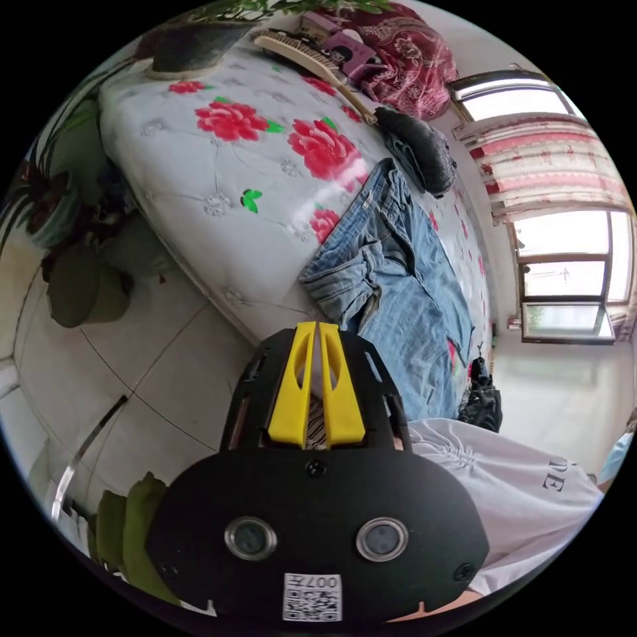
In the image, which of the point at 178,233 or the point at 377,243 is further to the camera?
the point at 377,243

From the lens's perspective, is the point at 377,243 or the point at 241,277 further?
the point at 377,243

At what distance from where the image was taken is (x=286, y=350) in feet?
0.318

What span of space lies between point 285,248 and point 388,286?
18.4 centimetres

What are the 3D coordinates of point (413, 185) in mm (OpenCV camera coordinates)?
(298, -438, 453)

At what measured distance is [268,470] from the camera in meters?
0.045

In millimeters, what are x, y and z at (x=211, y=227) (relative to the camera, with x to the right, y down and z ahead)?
(-116, -103, 164)

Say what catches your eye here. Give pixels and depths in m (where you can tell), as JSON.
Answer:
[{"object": "white flowered bed", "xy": [199, 172]}, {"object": "maroon blanket", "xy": [405, 53]}, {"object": "brush", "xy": [305, 62]}, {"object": "blue jeans", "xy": [391, 265], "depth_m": 0.309}, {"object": "dark grey garment", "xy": [422, 146]}, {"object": "plant pot", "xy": [192, 47]}]

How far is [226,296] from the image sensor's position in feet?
0.665

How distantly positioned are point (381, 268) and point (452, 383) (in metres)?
0.621

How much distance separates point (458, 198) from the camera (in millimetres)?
902

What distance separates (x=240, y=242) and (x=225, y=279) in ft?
0.144

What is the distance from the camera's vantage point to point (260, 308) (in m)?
0.206

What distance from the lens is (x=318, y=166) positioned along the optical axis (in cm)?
24.3

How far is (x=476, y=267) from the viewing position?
989 mm

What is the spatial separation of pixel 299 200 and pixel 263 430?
0.264 metres

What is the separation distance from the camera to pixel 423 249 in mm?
436

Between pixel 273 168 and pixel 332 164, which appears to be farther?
pixel 332 164
